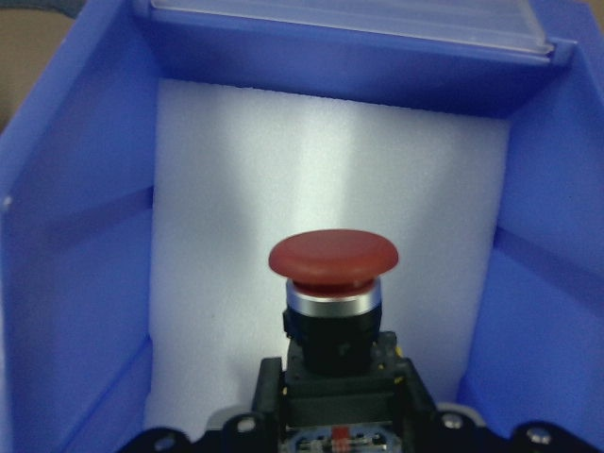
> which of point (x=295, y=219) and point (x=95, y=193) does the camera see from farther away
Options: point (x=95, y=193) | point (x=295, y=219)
point (x=295, y=219)
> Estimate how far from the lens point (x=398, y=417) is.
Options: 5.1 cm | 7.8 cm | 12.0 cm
12.0 cm
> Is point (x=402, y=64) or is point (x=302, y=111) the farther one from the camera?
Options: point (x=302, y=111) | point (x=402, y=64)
point (x=302, y=111)
